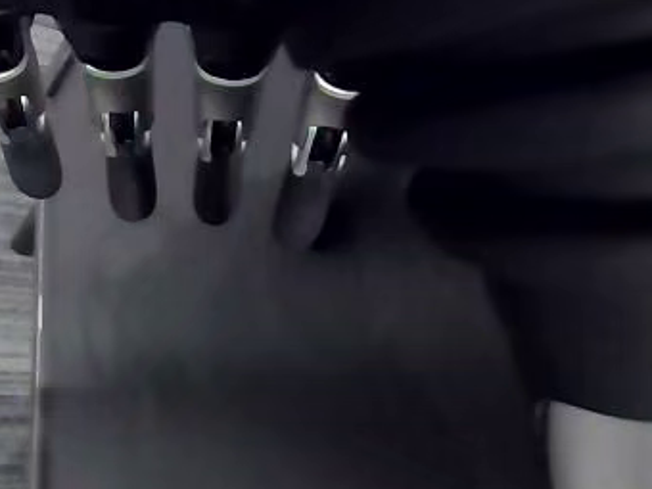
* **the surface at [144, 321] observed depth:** 19.6 cm.
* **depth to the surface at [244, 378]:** 14.3 cm.
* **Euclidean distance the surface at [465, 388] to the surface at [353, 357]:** 2.6 cm.
